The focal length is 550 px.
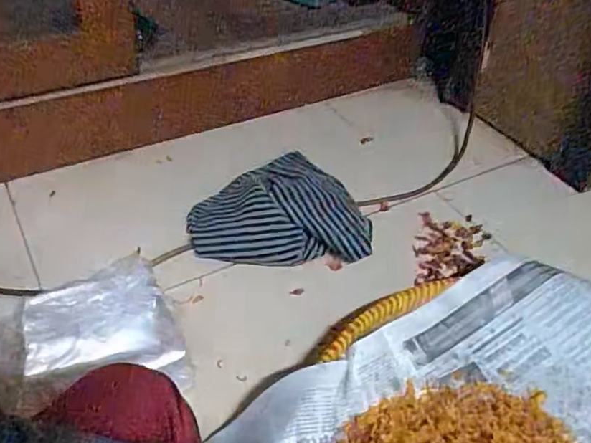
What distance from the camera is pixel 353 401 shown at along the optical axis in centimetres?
54.4

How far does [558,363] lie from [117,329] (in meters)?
0.461

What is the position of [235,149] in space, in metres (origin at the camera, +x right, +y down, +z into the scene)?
(-0.099, -0.119, 0.908)

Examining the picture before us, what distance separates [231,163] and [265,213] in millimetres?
213

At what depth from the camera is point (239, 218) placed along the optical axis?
73.4 centimetres

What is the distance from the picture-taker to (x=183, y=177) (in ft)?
2.880

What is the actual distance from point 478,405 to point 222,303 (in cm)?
30.7

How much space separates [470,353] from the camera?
61.4 cm

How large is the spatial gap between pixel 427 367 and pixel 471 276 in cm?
12.1

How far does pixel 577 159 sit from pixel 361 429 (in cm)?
58.1

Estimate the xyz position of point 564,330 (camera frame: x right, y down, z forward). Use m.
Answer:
(0.296, 0.121, 0.618)

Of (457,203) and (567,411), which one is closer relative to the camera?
(567,411)

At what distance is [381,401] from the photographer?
22.17 inches

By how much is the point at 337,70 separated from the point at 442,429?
40.5 cm

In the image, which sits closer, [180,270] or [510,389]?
[510,389]

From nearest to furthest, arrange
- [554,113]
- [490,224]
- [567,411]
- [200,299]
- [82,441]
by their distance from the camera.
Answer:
1. [82,441]
2. [567,411]
3. [200,299]
4. [554,113]
5. [490,224]

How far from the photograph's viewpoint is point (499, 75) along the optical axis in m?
0.790

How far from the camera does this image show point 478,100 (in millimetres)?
831

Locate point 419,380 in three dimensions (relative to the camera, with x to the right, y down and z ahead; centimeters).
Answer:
(13.2, 16.9, 58.9)

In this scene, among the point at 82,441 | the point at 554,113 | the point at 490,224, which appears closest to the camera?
the point at 82,441

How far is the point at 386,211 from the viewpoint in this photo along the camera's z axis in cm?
80.9

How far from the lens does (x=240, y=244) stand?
2.390ft

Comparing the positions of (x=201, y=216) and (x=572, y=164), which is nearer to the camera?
(x=201, y=216)
